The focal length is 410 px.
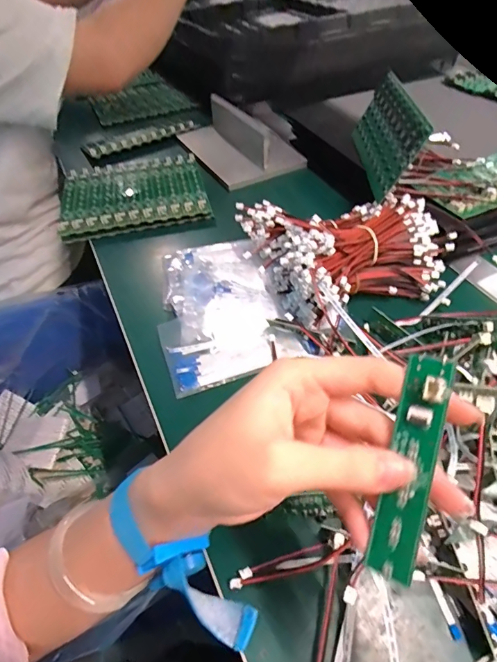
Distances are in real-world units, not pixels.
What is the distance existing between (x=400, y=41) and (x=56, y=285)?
0.787m

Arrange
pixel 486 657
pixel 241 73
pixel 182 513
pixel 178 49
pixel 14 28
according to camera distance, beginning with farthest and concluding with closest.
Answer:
1. pixel 178 49
2. pixel 241 73
3. pixel 14 28
4. pixel 486 657
5. pixel 182 513

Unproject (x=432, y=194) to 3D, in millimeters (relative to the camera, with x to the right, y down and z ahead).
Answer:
(195, -144, 434)

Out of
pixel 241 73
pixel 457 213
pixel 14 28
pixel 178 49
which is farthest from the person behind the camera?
pixel 178 49

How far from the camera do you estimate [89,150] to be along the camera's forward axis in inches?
25.03

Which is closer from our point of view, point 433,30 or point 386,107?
point 386,107

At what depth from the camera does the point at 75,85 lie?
0.543m

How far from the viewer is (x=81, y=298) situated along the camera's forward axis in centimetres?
64.6

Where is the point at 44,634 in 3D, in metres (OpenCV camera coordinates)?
(-0.126, 0.188, 0.253)

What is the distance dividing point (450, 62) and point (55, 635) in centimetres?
110.3

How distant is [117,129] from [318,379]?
742 millimetres

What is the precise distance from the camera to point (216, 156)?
1.996 feet

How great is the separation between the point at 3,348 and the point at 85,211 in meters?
0.298

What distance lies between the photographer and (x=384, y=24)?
2.454 feet

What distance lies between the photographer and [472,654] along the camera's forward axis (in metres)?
0.233

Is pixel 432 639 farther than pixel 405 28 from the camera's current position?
No

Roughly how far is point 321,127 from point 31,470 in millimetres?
747

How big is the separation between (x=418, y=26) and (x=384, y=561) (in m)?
0.948

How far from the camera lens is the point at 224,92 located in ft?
2.380

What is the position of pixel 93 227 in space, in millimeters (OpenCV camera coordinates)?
(-186, -124, 492)

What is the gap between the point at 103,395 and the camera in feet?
2.380

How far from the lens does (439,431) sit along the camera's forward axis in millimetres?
154
